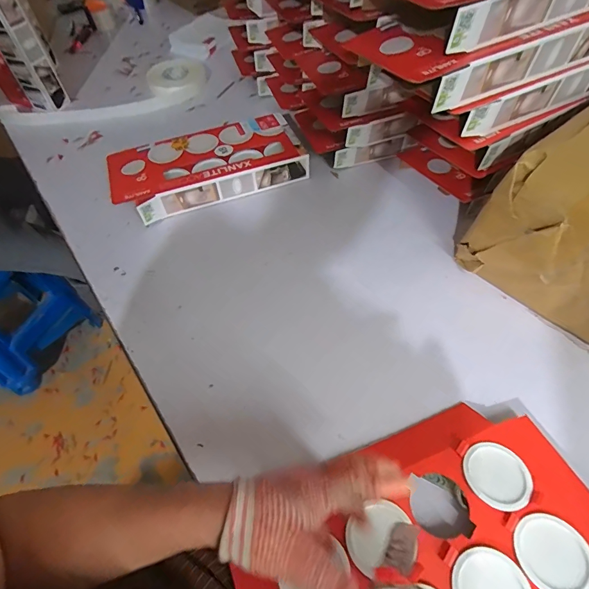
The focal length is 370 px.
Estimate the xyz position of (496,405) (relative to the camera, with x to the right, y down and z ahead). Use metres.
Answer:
(0.272, 0.150, 0.491)

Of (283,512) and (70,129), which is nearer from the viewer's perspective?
(283,512)

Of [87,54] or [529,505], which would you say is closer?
[529,505]

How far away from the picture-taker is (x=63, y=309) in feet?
4.338

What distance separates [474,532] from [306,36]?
86.9cm

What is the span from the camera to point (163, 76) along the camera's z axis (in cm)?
104.7

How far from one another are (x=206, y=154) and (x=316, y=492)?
685 millimetres

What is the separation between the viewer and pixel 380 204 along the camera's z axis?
729 millimetres

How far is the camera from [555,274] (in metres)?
0.500

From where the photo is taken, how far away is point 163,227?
2.396 feet

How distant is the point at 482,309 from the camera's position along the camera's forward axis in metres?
0.572

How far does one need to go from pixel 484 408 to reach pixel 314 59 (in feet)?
2.329

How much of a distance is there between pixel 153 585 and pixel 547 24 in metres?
0.846

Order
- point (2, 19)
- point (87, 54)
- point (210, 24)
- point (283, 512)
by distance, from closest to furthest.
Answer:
point (283, 512)
point (2, 19)
point (210, 24)
point (87, 54)

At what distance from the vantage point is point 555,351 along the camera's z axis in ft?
1.748

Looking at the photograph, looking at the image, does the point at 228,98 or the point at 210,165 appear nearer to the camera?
the point at 210,165

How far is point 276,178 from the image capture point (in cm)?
76.3

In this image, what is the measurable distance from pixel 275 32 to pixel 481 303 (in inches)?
30.33

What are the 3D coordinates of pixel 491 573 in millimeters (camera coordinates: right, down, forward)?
(198, 281, 367)

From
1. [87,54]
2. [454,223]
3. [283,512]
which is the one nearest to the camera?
[283,512]

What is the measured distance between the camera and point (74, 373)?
1453 mm

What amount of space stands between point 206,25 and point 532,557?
1.424 meters

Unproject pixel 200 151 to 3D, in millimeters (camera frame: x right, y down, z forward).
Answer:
(-198, -302, 770)
